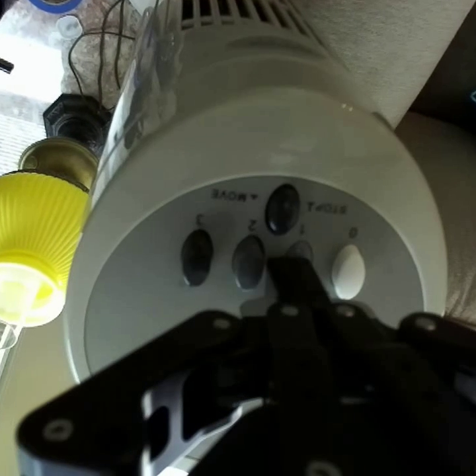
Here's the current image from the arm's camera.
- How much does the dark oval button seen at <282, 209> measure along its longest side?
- 0.7 inches.
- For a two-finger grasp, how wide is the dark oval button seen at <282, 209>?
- 0.4 inches.
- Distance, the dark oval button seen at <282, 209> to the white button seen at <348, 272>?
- 1.3 inches.
